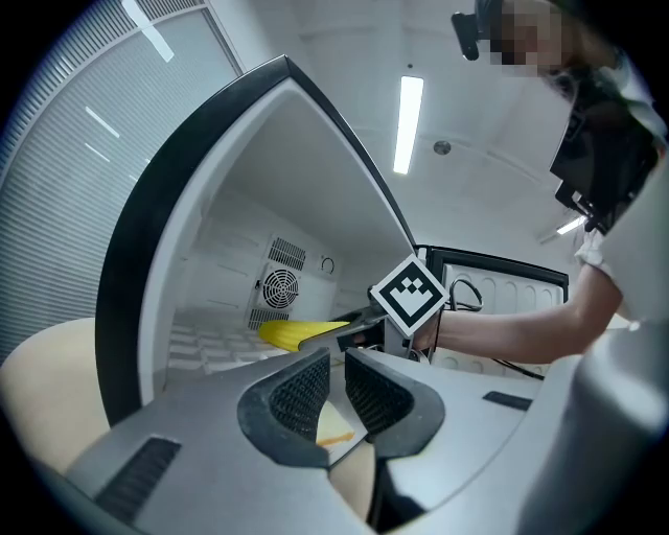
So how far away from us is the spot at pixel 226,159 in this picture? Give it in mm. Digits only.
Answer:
61
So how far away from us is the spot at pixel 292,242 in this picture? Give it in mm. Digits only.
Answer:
318
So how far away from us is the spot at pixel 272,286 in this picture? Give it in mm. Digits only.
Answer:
289
